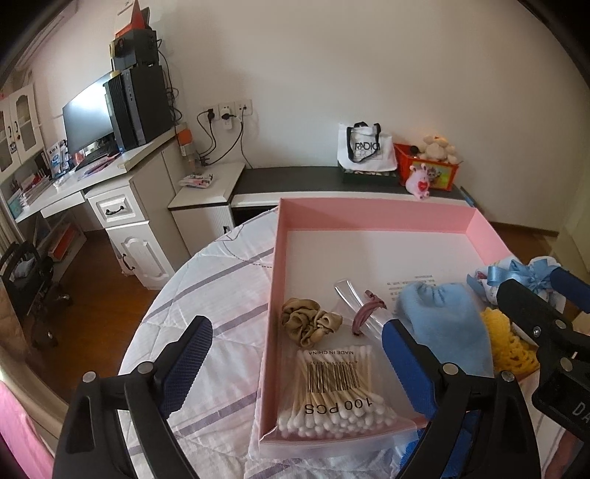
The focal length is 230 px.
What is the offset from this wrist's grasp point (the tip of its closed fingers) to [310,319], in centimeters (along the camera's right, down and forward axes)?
(1.1, 1.8, 6.6)

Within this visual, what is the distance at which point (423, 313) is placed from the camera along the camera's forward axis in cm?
18.5

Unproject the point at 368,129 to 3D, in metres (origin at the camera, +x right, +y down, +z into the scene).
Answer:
(0.340, -0.629, 0.967)

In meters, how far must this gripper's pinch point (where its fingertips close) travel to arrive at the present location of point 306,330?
0.070

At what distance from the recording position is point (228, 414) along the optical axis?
154 mm

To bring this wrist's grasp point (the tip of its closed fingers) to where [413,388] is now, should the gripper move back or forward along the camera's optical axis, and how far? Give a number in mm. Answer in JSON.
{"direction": "back", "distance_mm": 59}

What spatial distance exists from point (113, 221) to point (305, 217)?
972mm

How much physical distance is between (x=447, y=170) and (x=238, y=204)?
1.097 m

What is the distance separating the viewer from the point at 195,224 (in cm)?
102.7

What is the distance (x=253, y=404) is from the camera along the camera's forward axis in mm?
162

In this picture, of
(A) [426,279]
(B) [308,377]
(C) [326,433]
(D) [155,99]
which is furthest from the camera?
(D) [155,99]

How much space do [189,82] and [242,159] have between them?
0.564 m

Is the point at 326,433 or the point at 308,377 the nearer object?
the point at 326,433

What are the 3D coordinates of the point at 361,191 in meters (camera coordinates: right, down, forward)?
(0.304, -0.322, 1.048)

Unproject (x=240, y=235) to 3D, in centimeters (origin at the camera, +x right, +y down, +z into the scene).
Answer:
(-8.0, -3.3, 31.4)

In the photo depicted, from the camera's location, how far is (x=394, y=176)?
1062 mm

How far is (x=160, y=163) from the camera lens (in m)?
0.869

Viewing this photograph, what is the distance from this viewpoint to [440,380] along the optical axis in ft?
0.204

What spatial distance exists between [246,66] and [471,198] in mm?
1449

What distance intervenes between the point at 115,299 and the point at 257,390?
5.039 ft

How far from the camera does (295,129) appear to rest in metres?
1.094

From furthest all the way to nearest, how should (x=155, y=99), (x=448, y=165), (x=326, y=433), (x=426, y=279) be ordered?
1. (x=448, y=165)
2. (x=155, y=99)
3. (x=426, y=279)
4. (x=326, y=433)

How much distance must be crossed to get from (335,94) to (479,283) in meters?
1.129

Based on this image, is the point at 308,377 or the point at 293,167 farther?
the point at 293,167

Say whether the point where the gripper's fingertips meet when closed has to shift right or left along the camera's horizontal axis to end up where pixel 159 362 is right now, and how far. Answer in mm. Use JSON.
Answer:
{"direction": "left", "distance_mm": 51}

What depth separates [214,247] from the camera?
11.88 inches

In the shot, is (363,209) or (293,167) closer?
(363,209)
